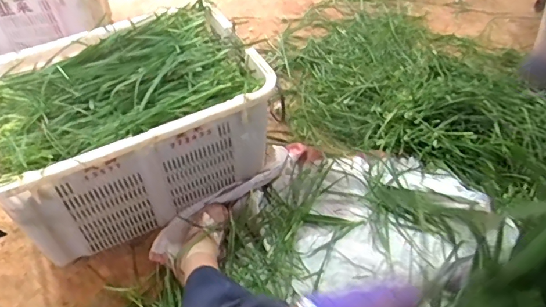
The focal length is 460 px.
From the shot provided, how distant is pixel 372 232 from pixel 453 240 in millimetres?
197

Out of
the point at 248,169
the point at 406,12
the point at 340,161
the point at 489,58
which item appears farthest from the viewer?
the point at 406,12

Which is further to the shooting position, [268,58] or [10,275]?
[268,58]

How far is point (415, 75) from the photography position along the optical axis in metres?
1.522

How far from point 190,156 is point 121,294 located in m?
0.363

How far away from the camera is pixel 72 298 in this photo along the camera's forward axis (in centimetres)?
106.6

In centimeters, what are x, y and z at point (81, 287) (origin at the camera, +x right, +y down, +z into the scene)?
(-46.4, 32.5, 108.4)

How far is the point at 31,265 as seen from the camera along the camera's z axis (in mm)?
1132

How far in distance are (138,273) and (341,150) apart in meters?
0.668

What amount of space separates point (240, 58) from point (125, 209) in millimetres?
483

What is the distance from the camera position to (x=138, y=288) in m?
1.079

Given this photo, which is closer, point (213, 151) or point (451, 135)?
point (213, 151)

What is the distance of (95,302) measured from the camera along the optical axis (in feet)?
3.459

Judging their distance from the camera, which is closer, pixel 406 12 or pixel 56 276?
pixel 56 276

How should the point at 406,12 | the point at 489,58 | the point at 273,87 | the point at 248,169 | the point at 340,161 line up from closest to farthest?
the point at 273,87, the point at 248,169, the point at 340,161, the point at 489,58, the point at 406,12

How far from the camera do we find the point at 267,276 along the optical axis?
107.8 centimetres

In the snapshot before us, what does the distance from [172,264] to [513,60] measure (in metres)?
1.418

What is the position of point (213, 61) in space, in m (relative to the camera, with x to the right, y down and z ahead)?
(-0.145, -0.224, 1.114)

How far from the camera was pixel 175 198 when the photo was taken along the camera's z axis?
1.127 metres

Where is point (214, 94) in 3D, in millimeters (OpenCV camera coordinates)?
(-136, -134, 1047)

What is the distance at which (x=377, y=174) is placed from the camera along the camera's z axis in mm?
1289

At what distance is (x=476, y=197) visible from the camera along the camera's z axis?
114.8 cm

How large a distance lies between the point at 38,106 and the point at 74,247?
0.342 meters
